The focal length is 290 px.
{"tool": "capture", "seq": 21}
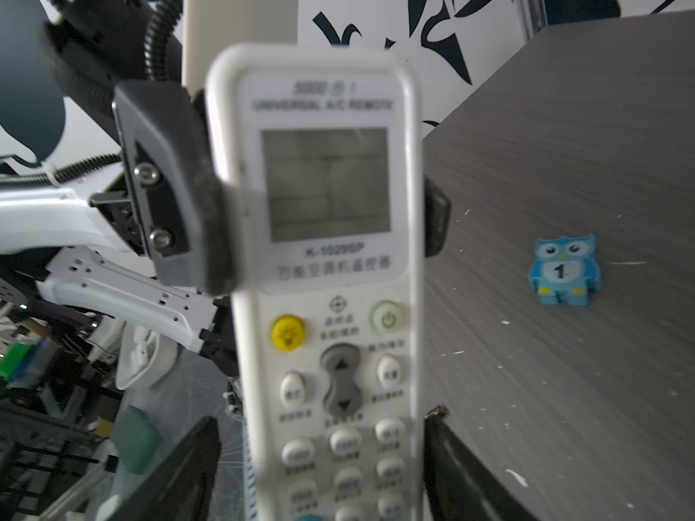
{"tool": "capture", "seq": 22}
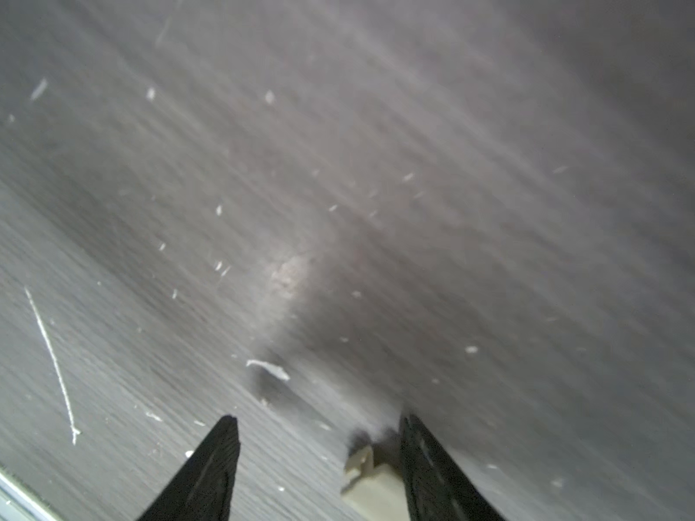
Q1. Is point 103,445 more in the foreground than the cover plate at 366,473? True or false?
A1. false

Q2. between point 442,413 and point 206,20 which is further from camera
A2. point 442,413

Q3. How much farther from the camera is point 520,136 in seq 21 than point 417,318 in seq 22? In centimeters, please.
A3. 39.6 centimeters

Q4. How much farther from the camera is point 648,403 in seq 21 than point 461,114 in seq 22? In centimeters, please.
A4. 17.1 centimeters

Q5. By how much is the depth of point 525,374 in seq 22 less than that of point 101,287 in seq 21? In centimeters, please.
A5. 25.0 centimeters

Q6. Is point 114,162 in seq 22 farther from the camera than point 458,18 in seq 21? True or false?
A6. false

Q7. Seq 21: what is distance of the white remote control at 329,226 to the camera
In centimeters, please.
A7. about 6.8 centimeters

